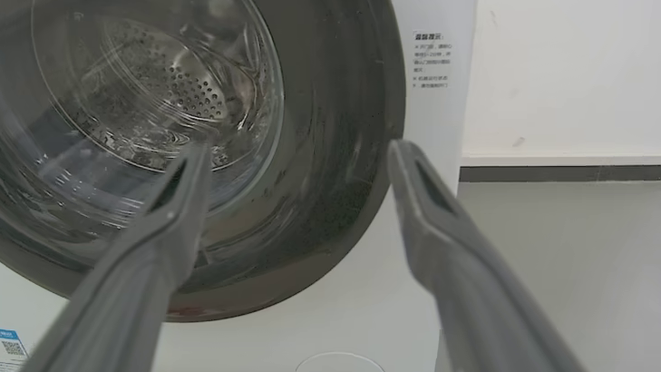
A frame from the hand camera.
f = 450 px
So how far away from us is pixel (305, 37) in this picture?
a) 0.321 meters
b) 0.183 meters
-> a
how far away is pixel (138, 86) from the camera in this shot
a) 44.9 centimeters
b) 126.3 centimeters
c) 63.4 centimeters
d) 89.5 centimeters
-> a
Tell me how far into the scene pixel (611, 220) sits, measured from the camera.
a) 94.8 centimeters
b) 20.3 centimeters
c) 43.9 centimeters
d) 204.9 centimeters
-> a
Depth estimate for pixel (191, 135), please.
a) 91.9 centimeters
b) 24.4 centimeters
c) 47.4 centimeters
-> c
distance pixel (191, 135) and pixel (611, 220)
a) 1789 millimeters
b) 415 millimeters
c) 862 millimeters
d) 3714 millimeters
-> c
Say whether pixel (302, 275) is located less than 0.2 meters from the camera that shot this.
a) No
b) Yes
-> a
